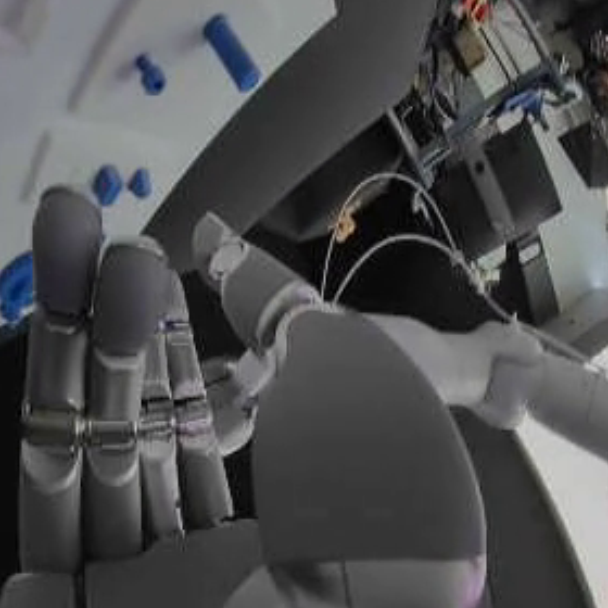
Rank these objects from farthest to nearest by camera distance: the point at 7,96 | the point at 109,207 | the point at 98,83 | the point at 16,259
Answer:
1. the point at 109,207
2. the point at 16,259
3. the point at 98,83
4. the point at 7,96

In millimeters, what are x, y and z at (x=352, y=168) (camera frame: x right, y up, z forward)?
(241, 505, 1340)

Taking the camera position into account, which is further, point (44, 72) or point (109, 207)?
point (109, 207)

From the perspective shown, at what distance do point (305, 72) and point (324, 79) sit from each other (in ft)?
0.156

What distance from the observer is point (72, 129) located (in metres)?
0.129

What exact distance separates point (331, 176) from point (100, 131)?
4.375 feet

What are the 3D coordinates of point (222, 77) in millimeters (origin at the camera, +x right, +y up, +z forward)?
(-54, 142, 198)

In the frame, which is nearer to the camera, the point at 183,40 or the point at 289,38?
the point at 183,40

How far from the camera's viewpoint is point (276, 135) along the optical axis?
37.6cm

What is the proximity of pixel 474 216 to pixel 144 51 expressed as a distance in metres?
1.234

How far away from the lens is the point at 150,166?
0.742 ft

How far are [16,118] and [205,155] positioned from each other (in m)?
0.213

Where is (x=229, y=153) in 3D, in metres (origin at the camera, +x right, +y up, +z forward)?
(-0.083, 0.147, 0.329)

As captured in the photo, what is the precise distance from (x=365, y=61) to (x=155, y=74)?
0.300 metres

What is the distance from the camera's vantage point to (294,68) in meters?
0.262

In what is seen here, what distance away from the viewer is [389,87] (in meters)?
0.465

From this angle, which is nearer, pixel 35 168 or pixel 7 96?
pixel 7 96

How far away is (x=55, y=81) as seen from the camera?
0.320 ft

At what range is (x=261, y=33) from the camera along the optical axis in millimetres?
185

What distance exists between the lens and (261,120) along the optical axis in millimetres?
314

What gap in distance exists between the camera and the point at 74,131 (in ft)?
0.431

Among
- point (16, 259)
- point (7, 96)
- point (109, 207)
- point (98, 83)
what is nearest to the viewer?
point (7, 96)

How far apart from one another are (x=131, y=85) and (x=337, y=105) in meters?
0.336
